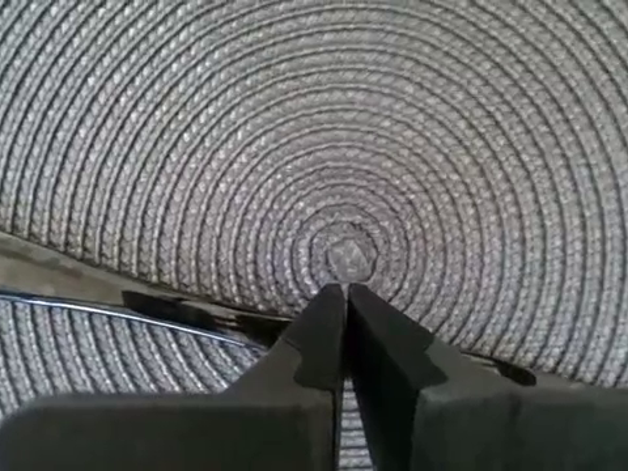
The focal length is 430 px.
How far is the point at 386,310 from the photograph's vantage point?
0.287 ft

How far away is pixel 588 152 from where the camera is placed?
118 millimetres

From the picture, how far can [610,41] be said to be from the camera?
119 millimetres

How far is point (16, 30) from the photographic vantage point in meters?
0.116

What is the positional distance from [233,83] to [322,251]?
0.053 meters

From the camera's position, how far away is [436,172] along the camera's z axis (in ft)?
0.384

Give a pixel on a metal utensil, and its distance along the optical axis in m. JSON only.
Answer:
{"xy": [42, 278], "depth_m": 0.113}

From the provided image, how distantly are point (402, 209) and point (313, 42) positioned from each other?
5.3cm

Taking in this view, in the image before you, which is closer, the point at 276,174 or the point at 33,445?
the point at 33,445

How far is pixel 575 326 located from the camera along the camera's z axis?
0.118 m

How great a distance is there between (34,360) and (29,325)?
0.40 inches

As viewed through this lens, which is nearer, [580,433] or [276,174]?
[580,433]

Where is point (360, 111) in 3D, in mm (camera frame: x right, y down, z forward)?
(13, -34, 118)

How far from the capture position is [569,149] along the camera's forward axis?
0.386ft

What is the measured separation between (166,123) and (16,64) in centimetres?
4.6

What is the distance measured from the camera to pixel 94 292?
11.3 cm

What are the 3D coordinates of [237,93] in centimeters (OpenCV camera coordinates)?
(-2.1, -3.9, 11.7)

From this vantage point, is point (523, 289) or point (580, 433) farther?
point (523, 289)
